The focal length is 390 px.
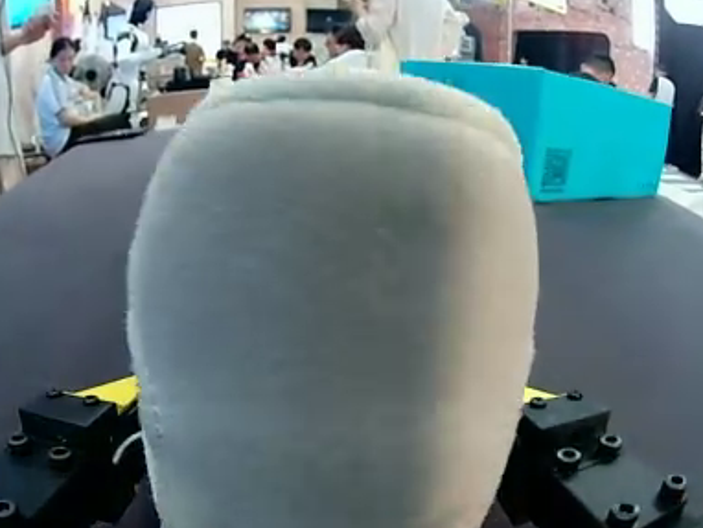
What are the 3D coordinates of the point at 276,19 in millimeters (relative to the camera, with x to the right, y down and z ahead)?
(-1158, -4017, 5370)

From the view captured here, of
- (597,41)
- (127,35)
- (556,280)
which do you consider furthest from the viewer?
(597,41)

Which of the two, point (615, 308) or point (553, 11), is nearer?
point (615, 308)

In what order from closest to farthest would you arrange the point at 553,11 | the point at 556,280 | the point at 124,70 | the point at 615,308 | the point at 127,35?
the point at 615,308
the point at 556,280
the point at 127,35
the point at 124,70
the point at 553,11

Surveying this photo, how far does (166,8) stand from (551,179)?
6.851m

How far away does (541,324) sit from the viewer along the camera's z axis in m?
0.201

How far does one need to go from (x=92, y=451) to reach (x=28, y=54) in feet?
12.678

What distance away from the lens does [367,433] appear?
0.042m

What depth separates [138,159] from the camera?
19.97 inches

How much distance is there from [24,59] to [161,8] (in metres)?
3.730

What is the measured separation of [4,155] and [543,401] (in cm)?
114.4

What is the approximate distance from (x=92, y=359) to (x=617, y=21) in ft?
20.530

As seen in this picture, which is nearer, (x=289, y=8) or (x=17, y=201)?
(x=17, y=201)

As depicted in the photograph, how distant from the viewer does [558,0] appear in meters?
4.434

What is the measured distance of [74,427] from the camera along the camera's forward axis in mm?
58

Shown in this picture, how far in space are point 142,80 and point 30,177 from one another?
2.801 meters

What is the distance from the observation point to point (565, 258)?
27.1 centimetres

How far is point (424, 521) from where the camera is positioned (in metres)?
0.045

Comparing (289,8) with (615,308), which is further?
(289,8)

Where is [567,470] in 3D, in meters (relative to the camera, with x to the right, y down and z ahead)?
(0.042, 0.040, 0.058)

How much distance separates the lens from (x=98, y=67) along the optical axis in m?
2.672

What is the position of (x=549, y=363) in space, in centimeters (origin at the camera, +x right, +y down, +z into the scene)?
(10.0, 5.1, 17.2)

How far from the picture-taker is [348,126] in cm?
4.1
